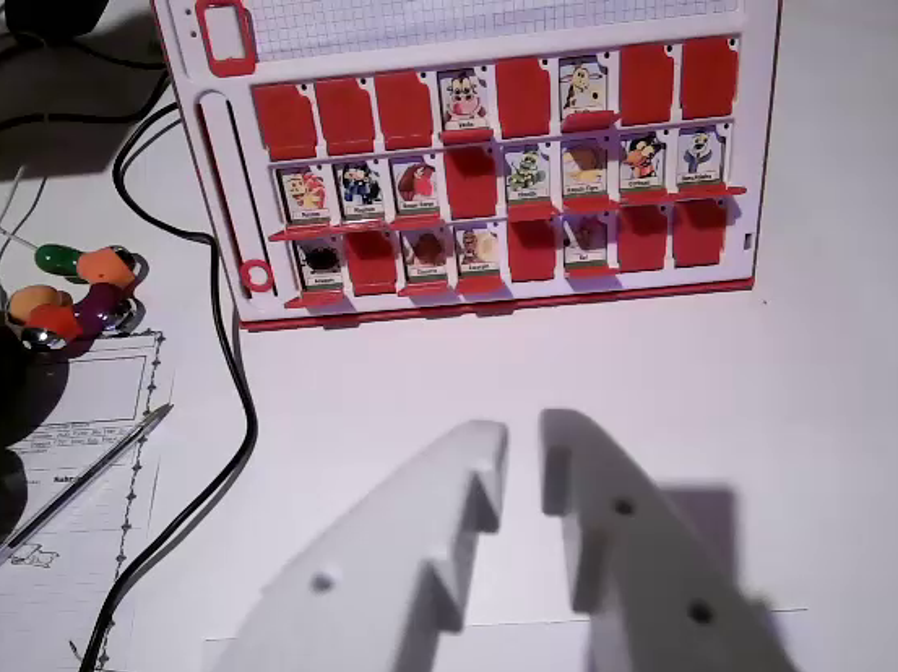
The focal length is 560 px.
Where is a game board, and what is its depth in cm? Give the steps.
Pixel: (489, 163)
Opposite edges: (195, 164), (764, 164)
Size in the image = 764 − 195 = 569 px
Physical size ≈ 30.6 cm
Depth = focal length × physical size ÷ size in the image = 560 × 30.6 ÷ 569 = 30.1 cm
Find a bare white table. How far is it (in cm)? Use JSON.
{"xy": [863, 424], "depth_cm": 29.9}
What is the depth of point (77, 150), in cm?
42.7
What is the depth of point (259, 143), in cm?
30.2
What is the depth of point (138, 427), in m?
0.332
